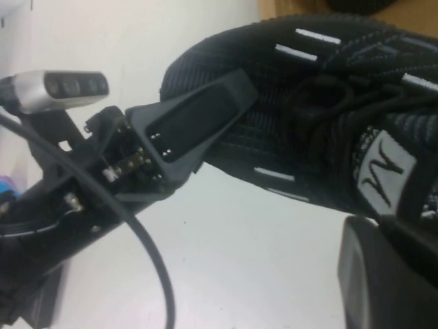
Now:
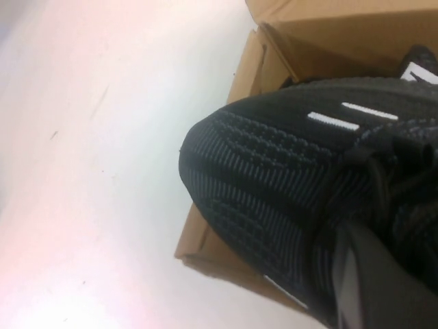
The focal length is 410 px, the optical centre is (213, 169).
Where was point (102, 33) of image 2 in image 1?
[96, 30]
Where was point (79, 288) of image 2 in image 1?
[183, 232]
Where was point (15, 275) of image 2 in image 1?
[119, 257]
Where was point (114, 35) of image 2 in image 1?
[107, 25]
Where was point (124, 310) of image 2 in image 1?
[232, 224]
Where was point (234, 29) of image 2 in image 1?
out of view
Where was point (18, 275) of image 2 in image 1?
[121, 256]
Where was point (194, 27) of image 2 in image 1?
out of view
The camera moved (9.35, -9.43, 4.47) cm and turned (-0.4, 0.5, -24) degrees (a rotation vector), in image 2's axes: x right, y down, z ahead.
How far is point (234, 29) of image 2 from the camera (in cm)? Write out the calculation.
In image 1: out of view, so can't triangulate
Depth ≈ 55.4 cm
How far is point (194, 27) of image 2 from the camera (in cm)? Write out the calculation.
In image 1: out of view, so can't triangulate
Depth ≈ 60.0 cm
